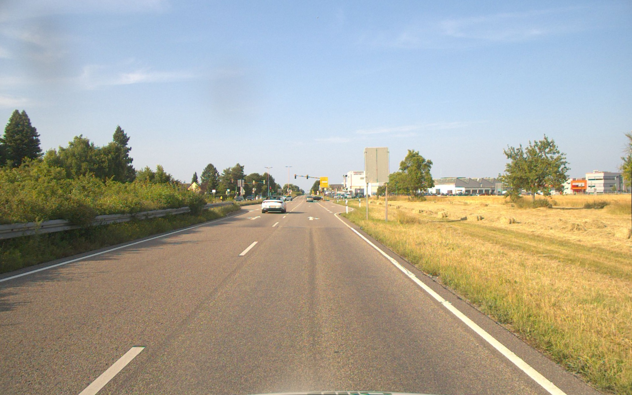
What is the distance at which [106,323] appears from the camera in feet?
20.6

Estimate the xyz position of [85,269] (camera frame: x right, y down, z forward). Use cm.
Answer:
(-473, 144, 1064)

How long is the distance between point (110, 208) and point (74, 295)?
9562mm

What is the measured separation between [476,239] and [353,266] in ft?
34.1

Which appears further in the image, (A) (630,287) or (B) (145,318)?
(A) (630,287)

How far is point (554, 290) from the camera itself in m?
8.76

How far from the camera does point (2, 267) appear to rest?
1002 centimetres

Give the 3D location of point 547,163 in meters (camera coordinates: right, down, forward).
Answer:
(20.74, -2.70, 48.70)

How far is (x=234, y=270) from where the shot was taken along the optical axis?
10.8 m

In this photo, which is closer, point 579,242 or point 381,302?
point 381,302

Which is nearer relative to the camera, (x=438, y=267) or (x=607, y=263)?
(x=438, y=267)

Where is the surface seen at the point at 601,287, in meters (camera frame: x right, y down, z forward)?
(5.26, 1.68, 9.98)

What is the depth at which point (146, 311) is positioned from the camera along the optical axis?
6.97 metres

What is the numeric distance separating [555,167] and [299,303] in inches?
1812

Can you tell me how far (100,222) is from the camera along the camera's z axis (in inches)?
651

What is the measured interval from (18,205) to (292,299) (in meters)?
7.86

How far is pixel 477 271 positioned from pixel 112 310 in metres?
6.80

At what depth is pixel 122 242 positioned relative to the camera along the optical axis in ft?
53.5

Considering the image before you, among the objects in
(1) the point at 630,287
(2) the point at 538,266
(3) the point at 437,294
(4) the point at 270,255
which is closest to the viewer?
(3) the point at 437,294

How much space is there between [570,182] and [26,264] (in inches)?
1901

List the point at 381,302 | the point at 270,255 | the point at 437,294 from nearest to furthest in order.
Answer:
the point at 381,302, the point at 437,294, the point at 270,255

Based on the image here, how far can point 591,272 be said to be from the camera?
12.3 meters

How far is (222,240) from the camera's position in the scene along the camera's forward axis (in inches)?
689
